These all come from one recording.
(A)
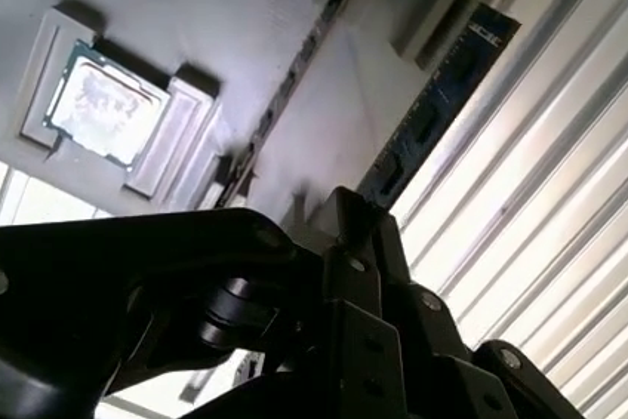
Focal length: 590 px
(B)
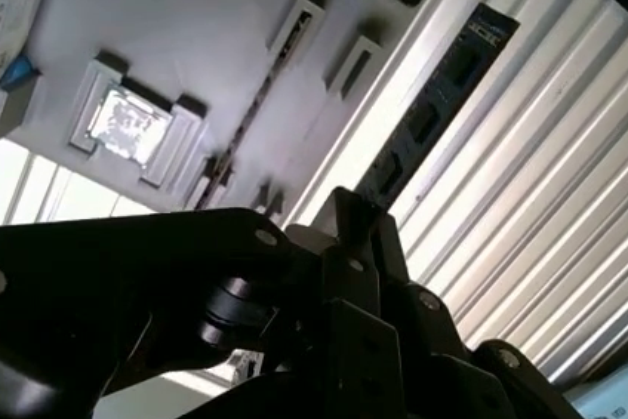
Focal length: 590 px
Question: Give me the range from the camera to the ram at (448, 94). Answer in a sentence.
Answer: The depth is 13.7 centimeters.

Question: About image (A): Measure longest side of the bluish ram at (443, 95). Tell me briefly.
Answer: Roughly 5.4 centimeters at its longest.

